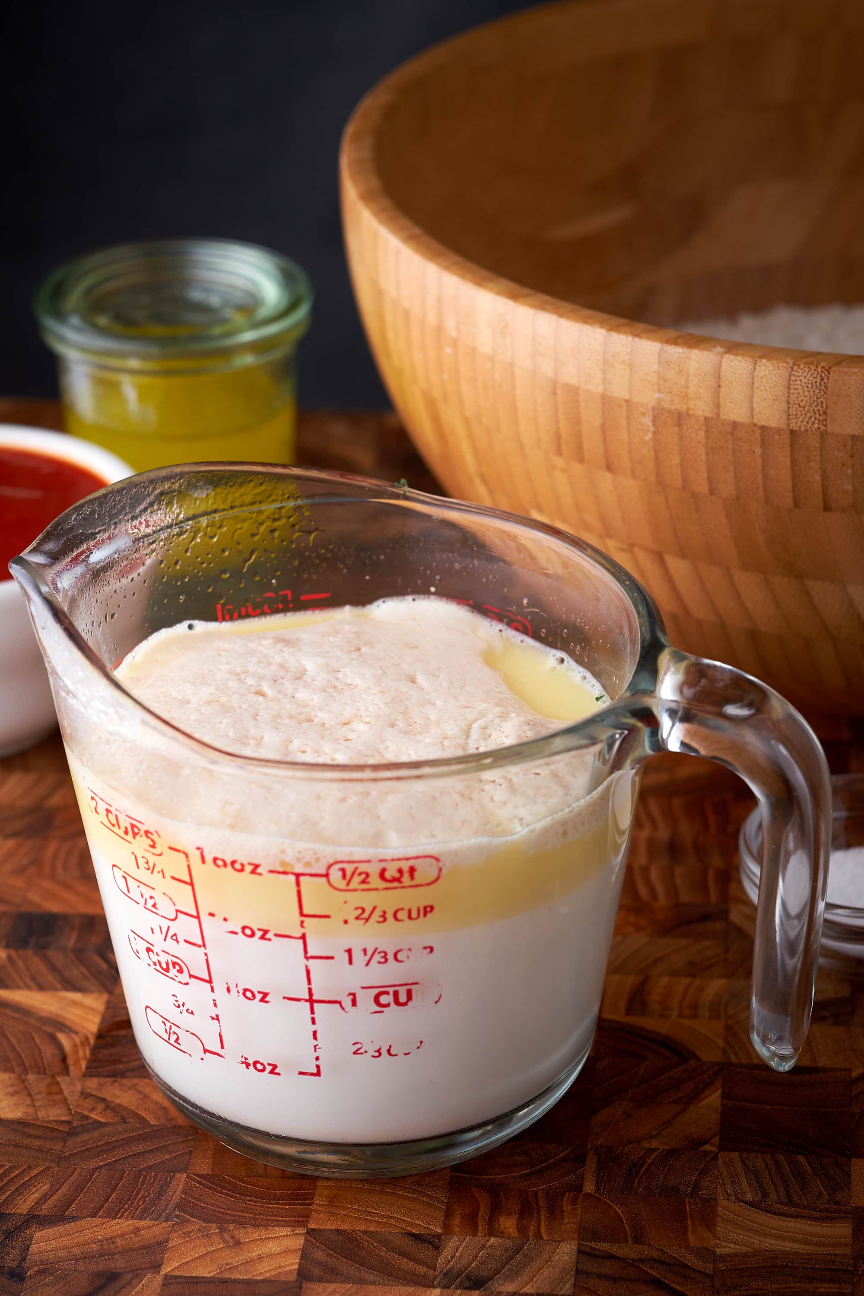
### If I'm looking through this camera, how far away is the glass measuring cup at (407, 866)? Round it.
39 cm

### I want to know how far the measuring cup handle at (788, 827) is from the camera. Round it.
41 cm

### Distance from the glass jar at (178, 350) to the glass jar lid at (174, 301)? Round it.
6 cm

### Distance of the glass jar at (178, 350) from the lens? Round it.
61 cm

